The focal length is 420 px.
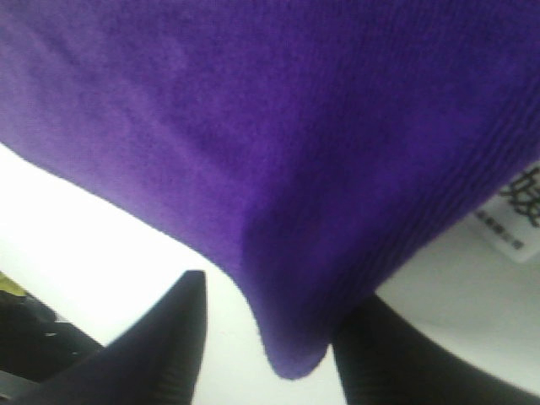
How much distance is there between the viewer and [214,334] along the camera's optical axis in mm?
183

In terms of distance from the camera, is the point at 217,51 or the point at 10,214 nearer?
the point at 217,51

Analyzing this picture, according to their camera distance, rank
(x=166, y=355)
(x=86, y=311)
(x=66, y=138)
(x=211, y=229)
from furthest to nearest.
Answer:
(x=86, y=311), (x=66, y=138), (x=211, y=229), (x=166, y=355)

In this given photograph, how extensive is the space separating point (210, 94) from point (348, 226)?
6.0 centimetres

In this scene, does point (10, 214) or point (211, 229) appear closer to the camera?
point (211, 229)

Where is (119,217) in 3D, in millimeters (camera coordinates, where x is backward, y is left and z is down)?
(-181, 64, 13)

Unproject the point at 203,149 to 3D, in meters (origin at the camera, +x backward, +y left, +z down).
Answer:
(-0.140, 0.022, -0.013)

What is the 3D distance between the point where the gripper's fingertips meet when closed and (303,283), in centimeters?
1.1

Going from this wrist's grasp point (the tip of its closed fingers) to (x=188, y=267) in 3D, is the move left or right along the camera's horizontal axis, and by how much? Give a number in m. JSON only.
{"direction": "left", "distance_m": 0.034}

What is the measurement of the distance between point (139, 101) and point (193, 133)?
0.97 inches

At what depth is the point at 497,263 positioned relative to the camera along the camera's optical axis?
0.307 ft

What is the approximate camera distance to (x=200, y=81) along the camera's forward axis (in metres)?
0.13

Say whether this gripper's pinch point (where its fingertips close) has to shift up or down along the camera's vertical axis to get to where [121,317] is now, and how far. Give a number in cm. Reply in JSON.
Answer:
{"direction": "down", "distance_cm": 4.0}

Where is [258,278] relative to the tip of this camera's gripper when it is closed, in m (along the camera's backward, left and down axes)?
(-0.019, 0.004, -0.001)

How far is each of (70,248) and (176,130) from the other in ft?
0.38

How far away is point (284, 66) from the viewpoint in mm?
116

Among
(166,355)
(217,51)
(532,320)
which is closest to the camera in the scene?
(166,355)

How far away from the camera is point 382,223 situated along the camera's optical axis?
0.348 feet

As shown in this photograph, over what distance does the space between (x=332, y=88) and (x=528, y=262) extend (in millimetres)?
61

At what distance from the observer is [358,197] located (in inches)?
4.38

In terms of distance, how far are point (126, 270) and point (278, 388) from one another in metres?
0.09

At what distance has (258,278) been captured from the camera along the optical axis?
14.0 cm

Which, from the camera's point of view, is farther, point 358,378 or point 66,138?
point 66,138

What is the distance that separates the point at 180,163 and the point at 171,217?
0.96 inches

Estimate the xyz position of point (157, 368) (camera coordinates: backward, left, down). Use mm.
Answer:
(-72, 19, 30)

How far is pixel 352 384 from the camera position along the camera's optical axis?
10.3cm

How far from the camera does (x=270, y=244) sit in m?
0.13
